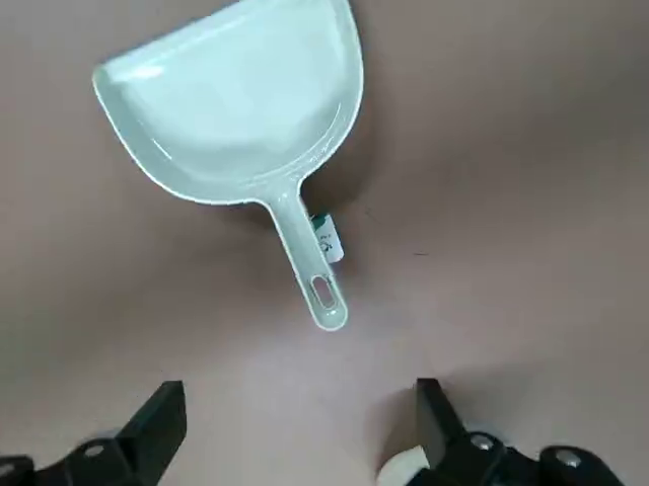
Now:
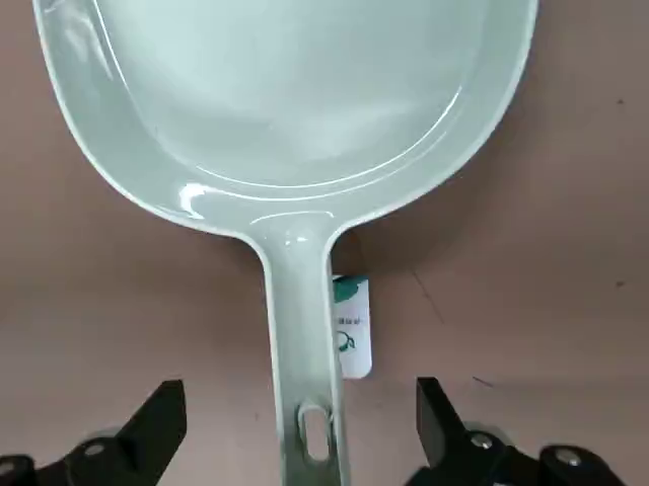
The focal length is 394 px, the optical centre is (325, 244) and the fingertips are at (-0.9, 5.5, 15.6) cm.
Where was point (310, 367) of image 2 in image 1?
[311, 261]
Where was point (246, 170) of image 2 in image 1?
[244, 171]
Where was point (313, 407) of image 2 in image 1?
[317, 276]
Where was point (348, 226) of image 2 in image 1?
[305, 177]
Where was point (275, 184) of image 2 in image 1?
[262, 175]
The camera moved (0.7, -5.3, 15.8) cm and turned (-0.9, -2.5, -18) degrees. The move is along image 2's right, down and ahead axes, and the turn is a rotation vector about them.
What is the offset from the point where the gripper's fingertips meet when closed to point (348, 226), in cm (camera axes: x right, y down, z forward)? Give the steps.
Same point in image 1: (305, 177)
Lens distortion: small
With the camera's turn undone = (305, 177) rotated by (0.9, 2.5, 18) degrees = (345, 170)
Parallax in y = 170 - 226 = -56 px
Pixels from centre = 170 - 244 = -74 px
Depth = (focal length * move down - pixels from centre * move ahead) / parallax = (394 * (-5.3) - (-74) * 15.8) / (-56) = (-2088.2 - (-1169.2)) / (-56) = -919 / (-56) = 16.4 cm
Right of the camera = (x - centre x) * depth / focal length = (348 - 325) * 16.4 / 394 = 1.0 cm
Down from the camera = (y - centre y) * depth / focal length = (226 - 244) * 16.4 / 394 = -0.7 cm
From the fingertips = (right, down, depth) - fingertips = (1.0, -0.7, 16.4) - (-0.9, 5.5, 15.6) = (1.9, -6.2, 0.8) cm
Between the fingers? no
